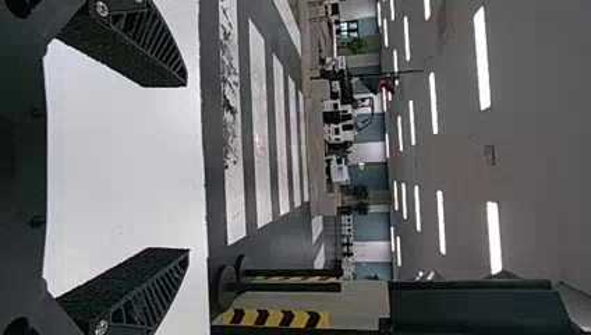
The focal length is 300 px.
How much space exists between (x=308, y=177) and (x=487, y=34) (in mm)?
4041

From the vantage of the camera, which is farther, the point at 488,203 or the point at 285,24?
the point at 285,24

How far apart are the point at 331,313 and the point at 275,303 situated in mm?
469

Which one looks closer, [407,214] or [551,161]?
[551,161]

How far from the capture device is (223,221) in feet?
7.802

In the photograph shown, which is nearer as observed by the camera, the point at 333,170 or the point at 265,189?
the point at 265,189

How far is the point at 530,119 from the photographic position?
9.420ft

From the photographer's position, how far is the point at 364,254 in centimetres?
1388.9

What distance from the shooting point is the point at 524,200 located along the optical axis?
3021 mm

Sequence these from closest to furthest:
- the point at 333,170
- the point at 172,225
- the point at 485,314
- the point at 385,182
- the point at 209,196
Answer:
1. the point at 172,225
2. the point at 485,314
3. the point at 209,196
4. the point at 333,170
5. the point at 385,182

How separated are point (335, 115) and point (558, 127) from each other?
23.103ft

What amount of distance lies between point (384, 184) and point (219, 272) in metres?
12.530

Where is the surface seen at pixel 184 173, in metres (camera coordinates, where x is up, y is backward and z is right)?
(-0.013, -0.529, -0.202)

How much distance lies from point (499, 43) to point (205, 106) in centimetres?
331.4

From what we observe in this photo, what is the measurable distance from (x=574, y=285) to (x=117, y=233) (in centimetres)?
324.5

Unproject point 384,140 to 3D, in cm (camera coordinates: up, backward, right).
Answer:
(119.6, -1399.8, 386.9)

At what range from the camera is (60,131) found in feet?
1.020

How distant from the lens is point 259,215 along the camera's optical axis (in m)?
3.255

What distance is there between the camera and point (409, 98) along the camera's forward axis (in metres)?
8.725

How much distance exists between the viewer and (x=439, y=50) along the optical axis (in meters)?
5.612

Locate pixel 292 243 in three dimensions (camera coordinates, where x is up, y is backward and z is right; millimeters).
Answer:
(-1203, -4708, -128)

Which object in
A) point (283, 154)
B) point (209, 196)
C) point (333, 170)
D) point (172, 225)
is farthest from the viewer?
point (333, 170)

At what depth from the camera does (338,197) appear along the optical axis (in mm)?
8449
